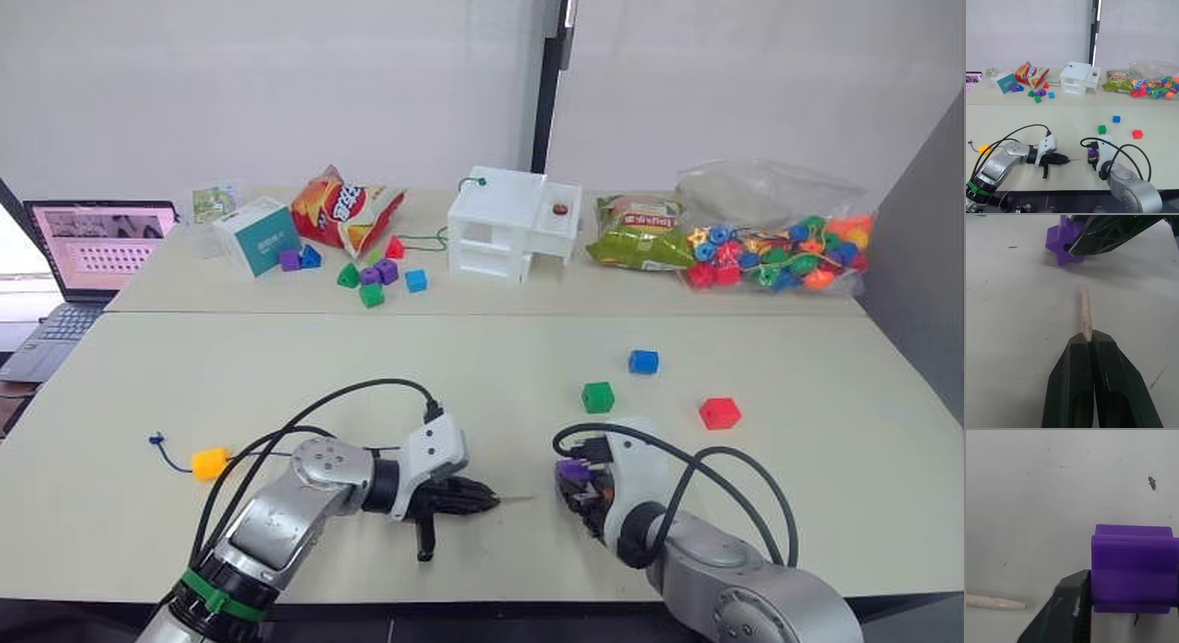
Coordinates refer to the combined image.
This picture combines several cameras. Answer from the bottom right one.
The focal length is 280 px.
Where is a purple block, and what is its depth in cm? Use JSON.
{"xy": [1136, 569], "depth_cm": 9.0}
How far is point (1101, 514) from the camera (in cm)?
13.1
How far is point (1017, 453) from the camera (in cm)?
15.2
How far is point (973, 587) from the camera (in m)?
0.123
